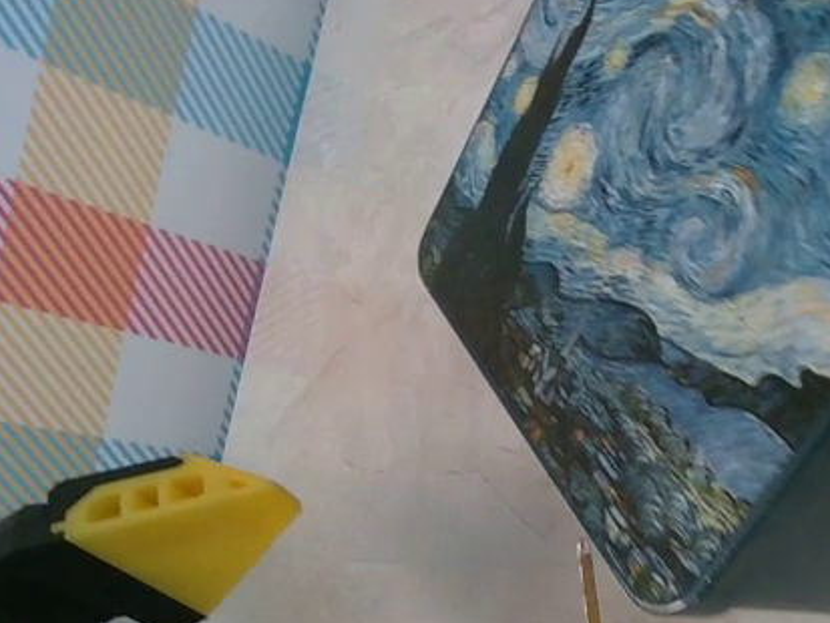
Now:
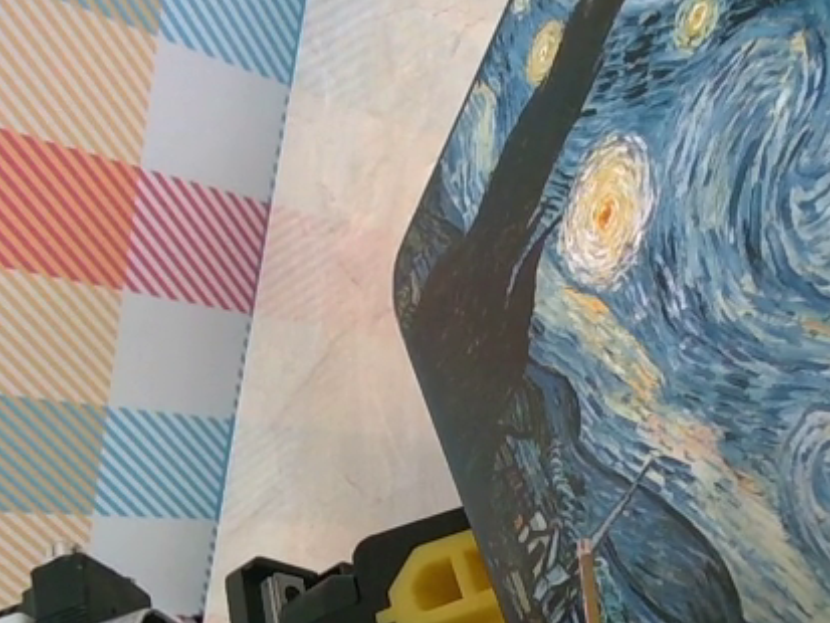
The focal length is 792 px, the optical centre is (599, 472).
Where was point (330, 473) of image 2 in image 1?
[329, 464]
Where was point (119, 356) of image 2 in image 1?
[116, 392]
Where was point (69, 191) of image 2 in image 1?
[85, 243]
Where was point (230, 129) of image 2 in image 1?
[230, 197]
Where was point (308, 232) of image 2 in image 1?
[307, 272]
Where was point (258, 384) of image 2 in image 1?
[251, 410]
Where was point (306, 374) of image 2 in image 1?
[304, 389]
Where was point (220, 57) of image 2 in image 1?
[225, 136]
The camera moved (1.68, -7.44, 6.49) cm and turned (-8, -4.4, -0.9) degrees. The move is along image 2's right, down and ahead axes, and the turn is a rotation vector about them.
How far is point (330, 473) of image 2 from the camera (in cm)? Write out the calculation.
Same point in image 1: (329, 464)
Lens distortion: small
Corrected for the turn = (329, 464) rotated by (8, 4.4, 0.9) degrees = (394, 350)
Shift in y = 350 - 473 = -123 px
Pixels from centre = 350 - 472 = -122 px
Depth = (focal length × move down - pixels from centre × move ahead) / shift = (792 × (-7.44) - (-122) × 6.49) / (-123) = (-5892.48 - (-791.78)) / (-123) = -5100.7 / (-123) = 41.5 cm
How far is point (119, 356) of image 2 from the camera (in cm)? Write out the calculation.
Same point in image 1: (116, 392)
Lens distortion: small
Corrected for the turn = (116, 392) rotated by (8, 4.4, 0.9) degrees = (188, 277)
Shift in y = 277 - 356 = -79 px
Pixels from centre = 277 - 472 = -195 px
Depth = (focal length × move down - pixels from centre × move ahead) / shift = (792 × (-7.44) - (-195) × 6.49) / (-79) = (-5892.48 - (-1265.55)) / (-79) = -4626.93 / (-79) = 58.6 cm
